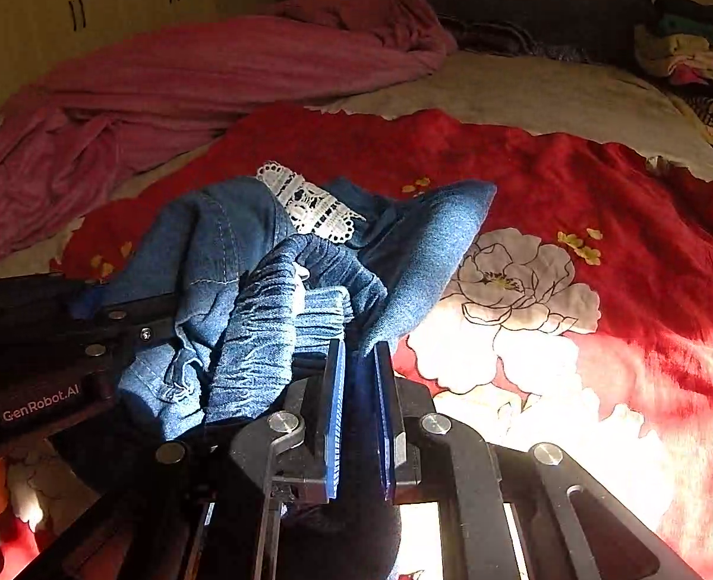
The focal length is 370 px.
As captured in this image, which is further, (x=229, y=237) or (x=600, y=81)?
(x=600, y=81)

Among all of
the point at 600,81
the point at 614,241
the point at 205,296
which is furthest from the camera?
the point at 600,81

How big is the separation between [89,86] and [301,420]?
0.71 meters

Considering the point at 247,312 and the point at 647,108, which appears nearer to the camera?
the point at 247,312

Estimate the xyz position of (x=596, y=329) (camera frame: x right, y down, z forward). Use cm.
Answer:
(15.7, 2.9, 20.1)

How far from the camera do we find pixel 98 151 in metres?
0.46

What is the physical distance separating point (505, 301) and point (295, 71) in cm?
61.2

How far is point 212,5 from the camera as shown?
194.7cm

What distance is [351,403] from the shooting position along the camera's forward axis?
0.11 meters

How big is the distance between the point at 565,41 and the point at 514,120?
125.4cm

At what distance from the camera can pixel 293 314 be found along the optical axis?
0.414 feet

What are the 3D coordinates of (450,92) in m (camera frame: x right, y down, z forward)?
(0.210, -0.437, 0.711)

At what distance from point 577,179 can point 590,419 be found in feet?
0.95

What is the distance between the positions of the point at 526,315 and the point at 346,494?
0.545 feet

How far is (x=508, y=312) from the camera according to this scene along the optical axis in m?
0.22

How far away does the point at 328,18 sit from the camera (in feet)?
2.55

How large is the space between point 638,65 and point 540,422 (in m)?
1.76

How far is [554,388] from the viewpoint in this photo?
17.9 cm

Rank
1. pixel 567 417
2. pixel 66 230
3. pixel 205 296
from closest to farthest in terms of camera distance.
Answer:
pixel 205 296
pixel 567 417
pixel 66 230

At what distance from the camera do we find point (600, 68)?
1.02 metres

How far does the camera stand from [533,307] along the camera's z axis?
0.22m

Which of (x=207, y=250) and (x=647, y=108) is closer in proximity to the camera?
(x=207, y=250)

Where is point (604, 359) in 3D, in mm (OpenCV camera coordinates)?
(152, 46, 185)
